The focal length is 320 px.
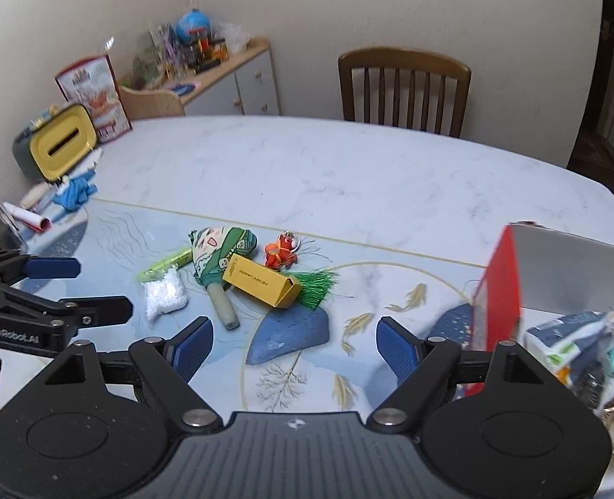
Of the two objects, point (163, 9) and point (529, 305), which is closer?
point (529, 305)

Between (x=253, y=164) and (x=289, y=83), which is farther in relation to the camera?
(x=289, y=83)

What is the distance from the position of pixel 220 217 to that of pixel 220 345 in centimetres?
19.7

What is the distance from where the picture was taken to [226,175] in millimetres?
513

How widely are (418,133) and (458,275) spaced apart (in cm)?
32.2

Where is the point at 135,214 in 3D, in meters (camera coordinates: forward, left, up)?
(0.472, 0.278, 0.056)

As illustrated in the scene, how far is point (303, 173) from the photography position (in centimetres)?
49.4

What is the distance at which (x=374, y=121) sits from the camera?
1.13 metres

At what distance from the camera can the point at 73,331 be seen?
0.463ft

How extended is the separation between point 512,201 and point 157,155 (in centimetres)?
65.4

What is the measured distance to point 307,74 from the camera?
3.803 ft

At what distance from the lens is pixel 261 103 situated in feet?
3.71

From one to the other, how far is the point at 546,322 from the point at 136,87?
1087 mm

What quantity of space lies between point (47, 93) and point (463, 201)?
997 millimetres

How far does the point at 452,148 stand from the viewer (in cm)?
50.9

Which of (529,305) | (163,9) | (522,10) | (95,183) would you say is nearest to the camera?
(529,305)

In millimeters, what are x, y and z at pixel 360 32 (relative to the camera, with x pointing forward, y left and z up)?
(970, -200, 780)

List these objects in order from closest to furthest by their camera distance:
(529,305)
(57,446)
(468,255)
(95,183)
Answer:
(57,446), (529,305), (468,255), (95,183)

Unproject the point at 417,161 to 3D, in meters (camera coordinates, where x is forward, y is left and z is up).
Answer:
(0.490, -0.179, 0.140)

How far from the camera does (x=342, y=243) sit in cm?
38.8

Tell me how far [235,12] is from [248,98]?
416 mm

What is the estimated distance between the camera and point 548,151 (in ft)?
3.38

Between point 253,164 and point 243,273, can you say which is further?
point 253,164
